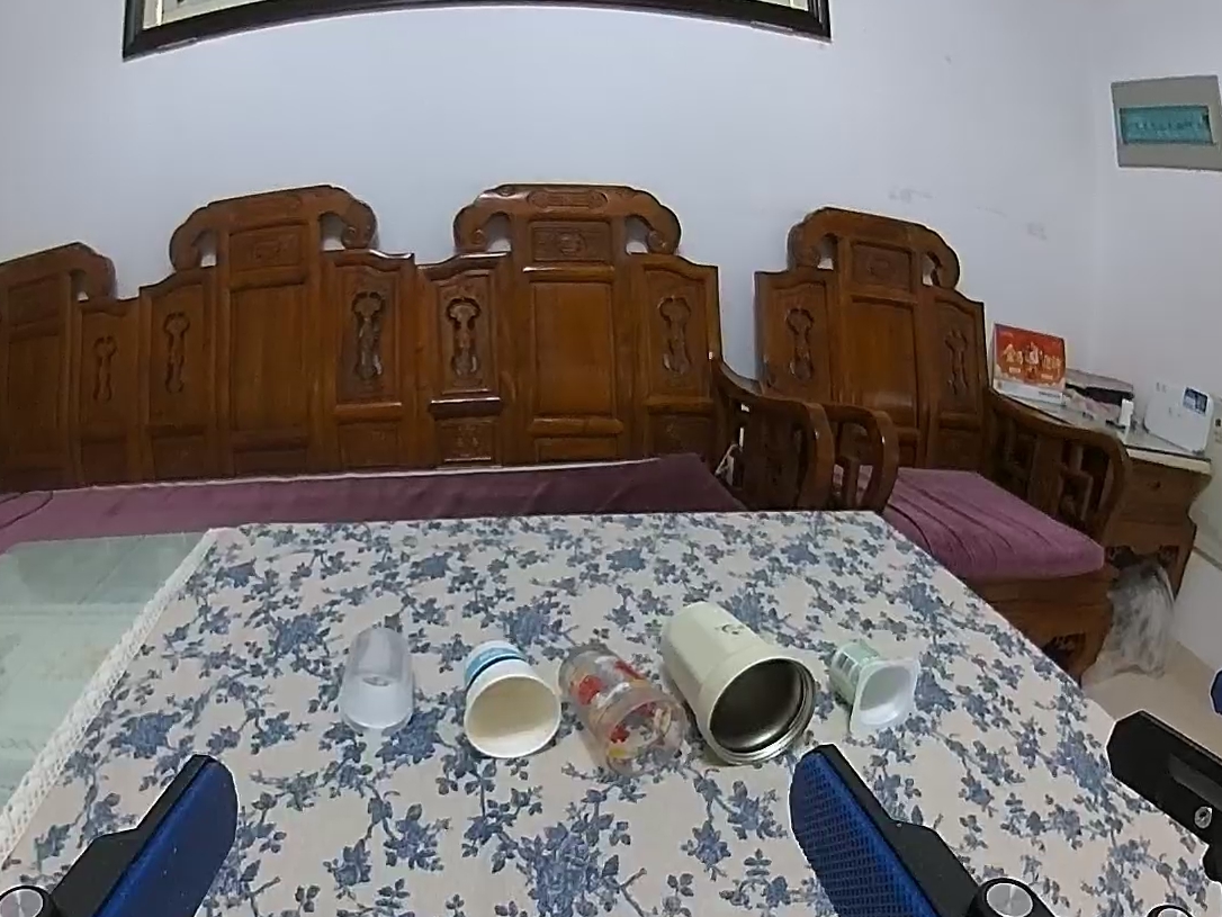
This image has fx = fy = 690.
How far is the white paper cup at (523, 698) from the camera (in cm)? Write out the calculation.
Real size ≈ 6.9 cm
Edge pixels: (465, 700), (560, 698)
Size in pixels = √((560 − 465)² + (700 − 698)²) = 95 px
Depth = focal length × real size / size in pixels = 690 × 6.9 / 95 = 50.1 cm
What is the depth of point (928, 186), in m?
1.420
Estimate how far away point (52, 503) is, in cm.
140.8
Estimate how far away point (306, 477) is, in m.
1.515
